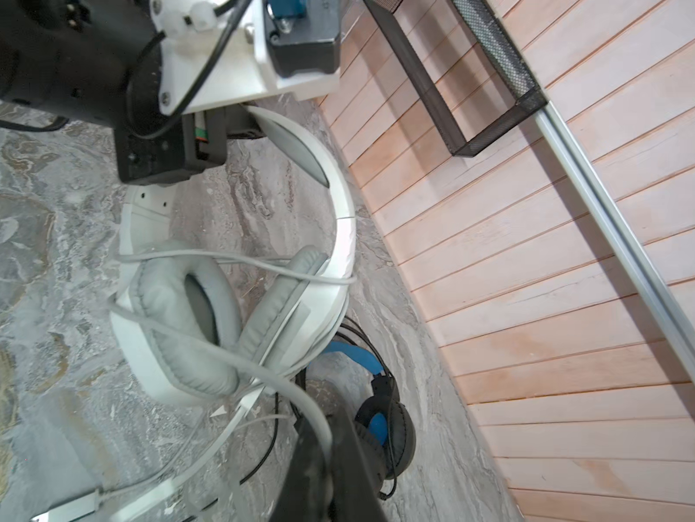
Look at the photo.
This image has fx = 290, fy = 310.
Of the spot at pixel <90, 178> and the spot at pixel <491, 427>, the one with the larger depth is the spot at pixel <491, 427>.
Measured from the camera, the spot at pixel <429, 104> is 50.1 cm away.
The camera's distance to the spot at pixel <658, 33> comes out to 44.3 cm.
The spot at pixel <170, 499> is at a depth of 29.5 cm.
The depth of the spot at pixel <212, 292> is 22.3 cm.
